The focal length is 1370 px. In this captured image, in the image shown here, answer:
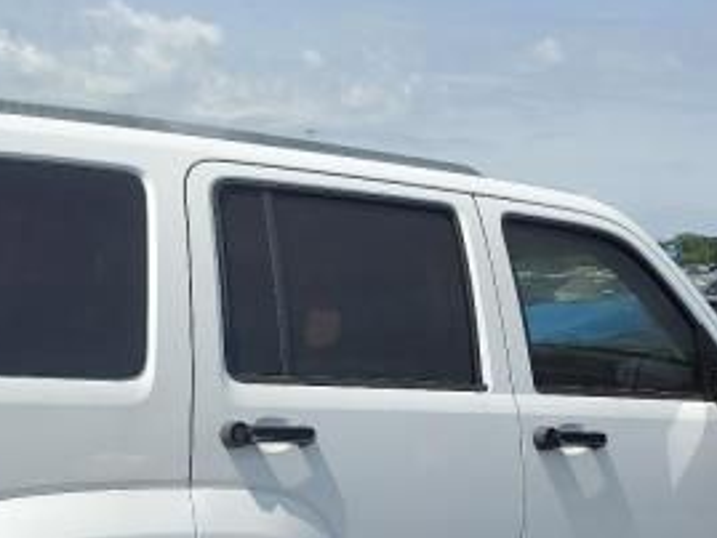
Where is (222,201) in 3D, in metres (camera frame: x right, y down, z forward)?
(-0.33, -0.17, 3.36)

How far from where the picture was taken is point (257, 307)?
3329 mm

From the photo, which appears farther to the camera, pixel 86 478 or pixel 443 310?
pixel 443 310

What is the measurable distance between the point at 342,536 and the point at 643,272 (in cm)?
144

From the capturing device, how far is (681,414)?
4.09 metres

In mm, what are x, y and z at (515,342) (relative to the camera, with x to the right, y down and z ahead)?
(428, 203, 3778)

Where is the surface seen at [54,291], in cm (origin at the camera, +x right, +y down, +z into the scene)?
(-68, 5, 304)

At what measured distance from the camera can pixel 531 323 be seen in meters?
3.85

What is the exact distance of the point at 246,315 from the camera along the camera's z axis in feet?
10.8

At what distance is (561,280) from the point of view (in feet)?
13.1

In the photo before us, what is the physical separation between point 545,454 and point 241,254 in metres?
1.03

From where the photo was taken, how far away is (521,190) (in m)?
4.03

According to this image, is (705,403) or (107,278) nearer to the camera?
(107,278)

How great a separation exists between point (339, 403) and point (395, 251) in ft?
1.66

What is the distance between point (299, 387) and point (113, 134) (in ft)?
2.47

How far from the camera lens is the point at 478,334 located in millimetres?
3713

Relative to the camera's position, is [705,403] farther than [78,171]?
Yes

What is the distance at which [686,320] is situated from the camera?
423cm

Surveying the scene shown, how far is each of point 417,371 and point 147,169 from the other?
888 mm

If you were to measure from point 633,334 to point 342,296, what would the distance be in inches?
42.0

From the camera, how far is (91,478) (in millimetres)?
2954
